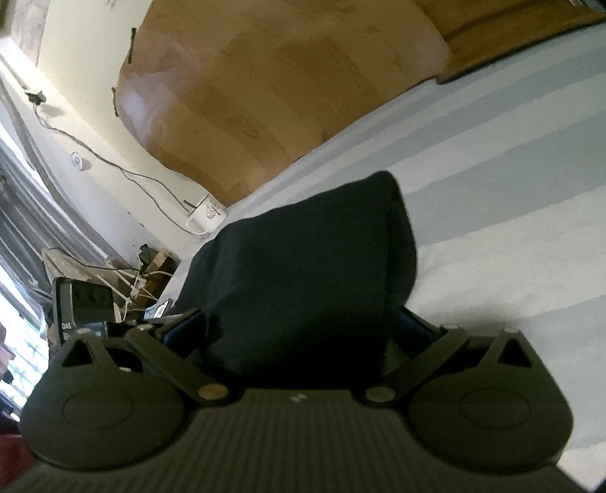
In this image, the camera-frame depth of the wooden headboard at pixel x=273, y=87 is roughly 0.521 meters.
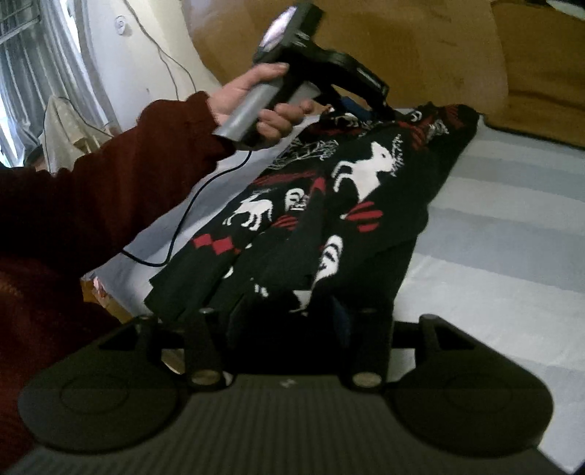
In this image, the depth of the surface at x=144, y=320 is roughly 0.081 meters.
